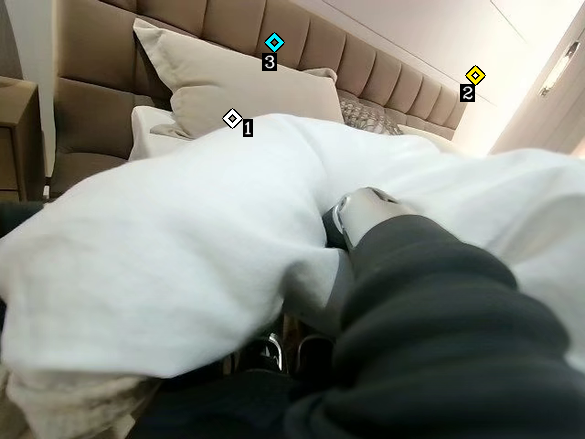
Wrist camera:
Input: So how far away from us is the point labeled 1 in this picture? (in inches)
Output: 28
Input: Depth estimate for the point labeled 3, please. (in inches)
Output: 38
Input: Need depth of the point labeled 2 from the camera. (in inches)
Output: 64
